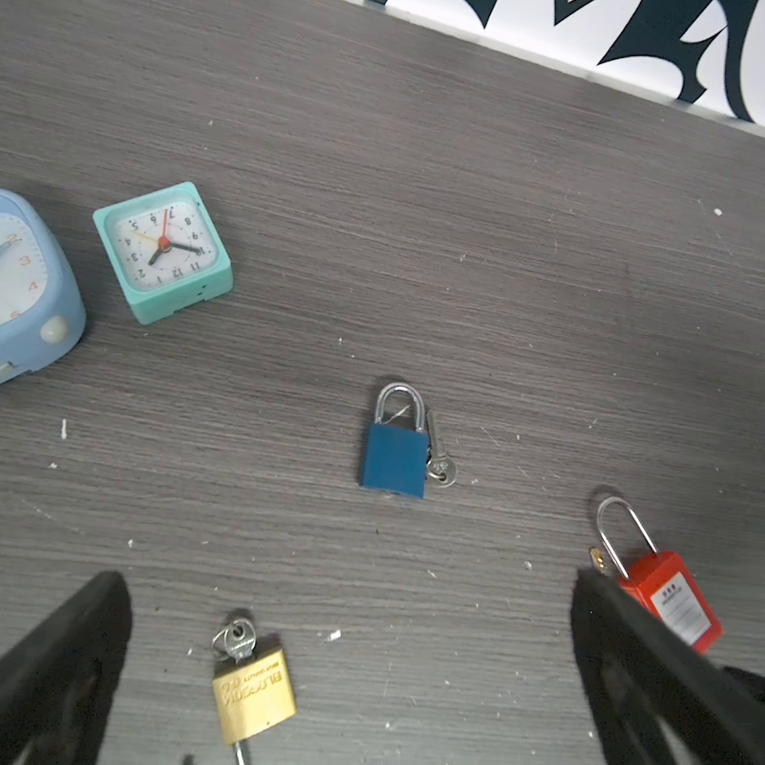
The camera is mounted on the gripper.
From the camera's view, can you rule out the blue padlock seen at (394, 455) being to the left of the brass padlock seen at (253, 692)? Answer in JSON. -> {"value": "yes"}
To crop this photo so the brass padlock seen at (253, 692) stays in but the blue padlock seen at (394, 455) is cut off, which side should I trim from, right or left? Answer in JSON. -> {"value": "right"}
